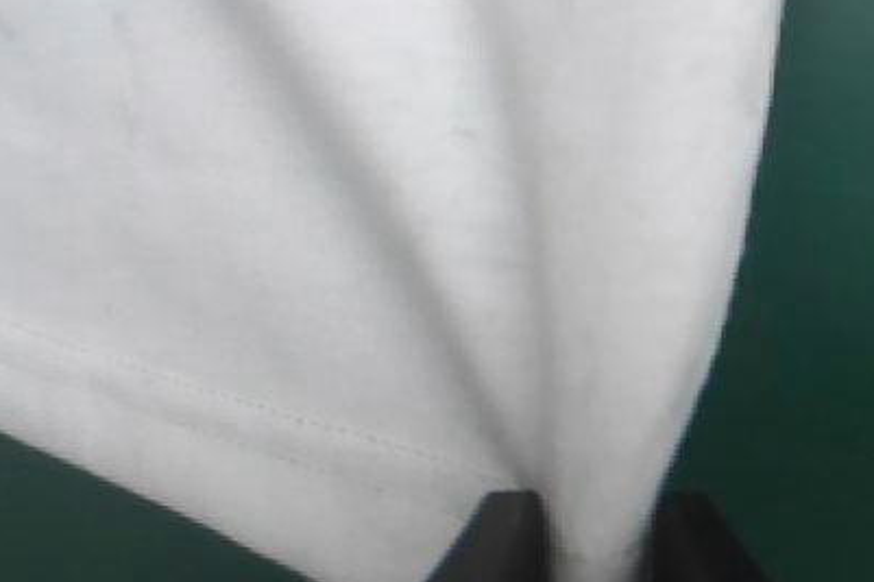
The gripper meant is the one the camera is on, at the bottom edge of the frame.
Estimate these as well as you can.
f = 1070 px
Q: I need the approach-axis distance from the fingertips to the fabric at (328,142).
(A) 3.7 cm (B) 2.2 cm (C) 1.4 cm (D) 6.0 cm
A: D
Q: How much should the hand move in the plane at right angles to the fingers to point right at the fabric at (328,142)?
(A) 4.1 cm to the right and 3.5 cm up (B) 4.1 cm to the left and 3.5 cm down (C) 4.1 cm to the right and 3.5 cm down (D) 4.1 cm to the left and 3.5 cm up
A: D
